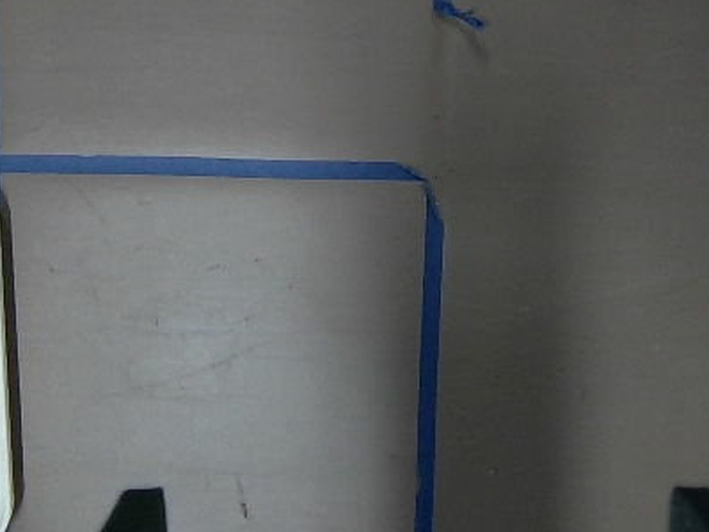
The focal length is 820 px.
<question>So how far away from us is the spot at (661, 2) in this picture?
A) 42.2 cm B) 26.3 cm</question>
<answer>A)</answer>
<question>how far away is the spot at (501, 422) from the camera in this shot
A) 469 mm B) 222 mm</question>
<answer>A)</answer>
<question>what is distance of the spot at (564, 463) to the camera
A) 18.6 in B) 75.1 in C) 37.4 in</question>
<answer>A)</answer>
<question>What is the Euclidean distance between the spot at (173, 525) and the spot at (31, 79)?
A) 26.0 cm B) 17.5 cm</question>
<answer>A)</answer>
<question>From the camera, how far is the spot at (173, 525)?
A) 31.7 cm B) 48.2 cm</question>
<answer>B)</answer>
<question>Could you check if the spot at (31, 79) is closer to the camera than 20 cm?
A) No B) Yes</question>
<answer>A)</answer>
